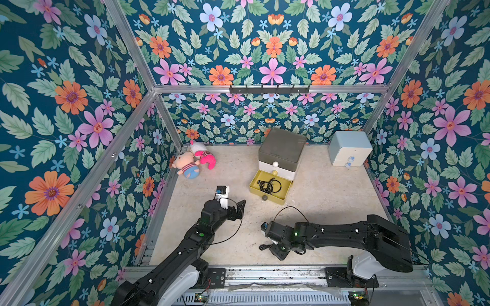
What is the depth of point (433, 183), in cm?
74.3
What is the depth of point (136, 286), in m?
0.43
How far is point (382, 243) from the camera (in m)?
0.43
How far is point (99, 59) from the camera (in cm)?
66.2
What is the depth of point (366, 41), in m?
0.80
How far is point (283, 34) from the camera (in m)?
0.77
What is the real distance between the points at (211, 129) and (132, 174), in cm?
50.1
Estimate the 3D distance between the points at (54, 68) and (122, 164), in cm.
37.5
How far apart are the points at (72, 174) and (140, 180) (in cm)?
32.9
